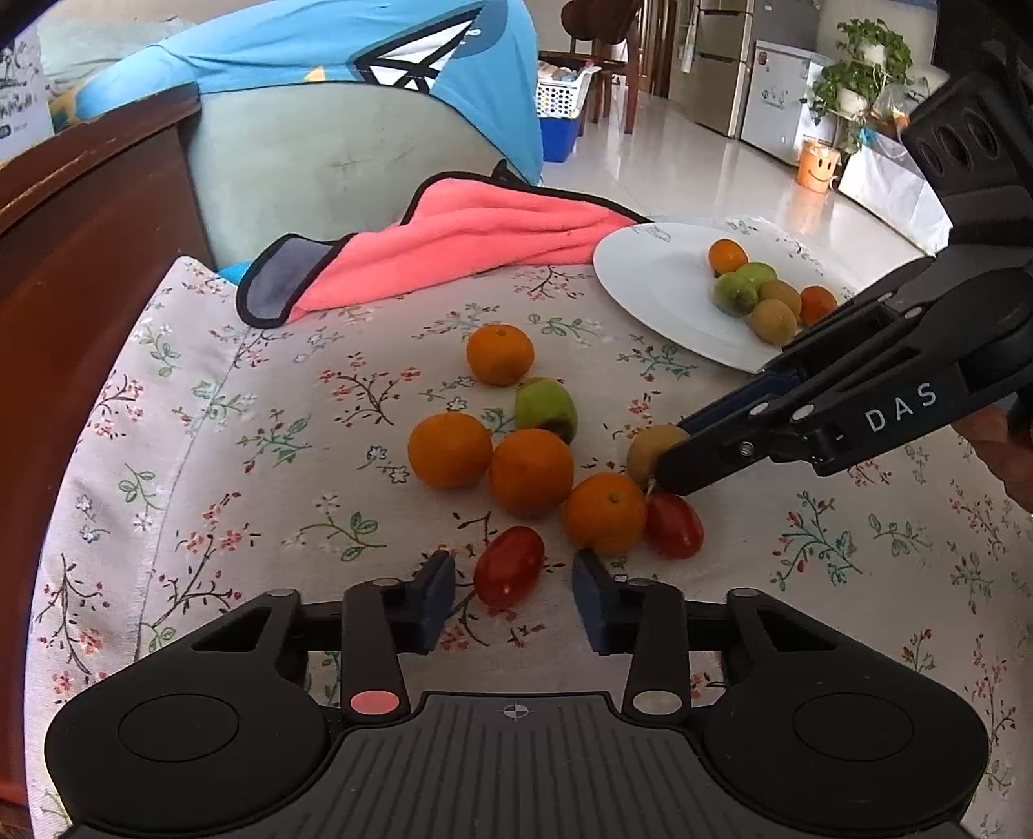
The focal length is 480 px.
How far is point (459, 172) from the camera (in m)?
0.324
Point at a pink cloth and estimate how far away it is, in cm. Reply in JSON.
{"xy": [464, 228], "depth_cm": 31.2}
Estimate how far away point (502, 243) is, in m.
0.322
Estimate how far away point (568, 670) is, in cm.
14.8
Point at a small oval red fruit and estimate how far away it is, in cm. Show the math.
Pixel: (507, 572)
Edges: (479, 598), (540, 537)
Size in pixels = sqrt((540 - 479)^2 + (598 - 537)^2) = 86 px
True size: about 3.0 cm
Depth = focal length * true size / size in pixels = 480 * 3.0 / 86 = 16.7 cm
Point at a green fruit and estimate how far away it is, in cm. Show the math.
Pixel: (543, 400)
Edges: (515, 397), (576, 416)
Size in pixels = sqrt((576 - 515)^2 + (416 - 397)^2) = 64 px
True size: about 2.7 cm
Depth = focal length * true size / size in pixels = 480 * 2.7 / 64 = 20.2 cm
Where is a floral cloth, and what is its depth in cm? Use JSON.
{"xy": [238, 461], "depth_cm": 20.3}
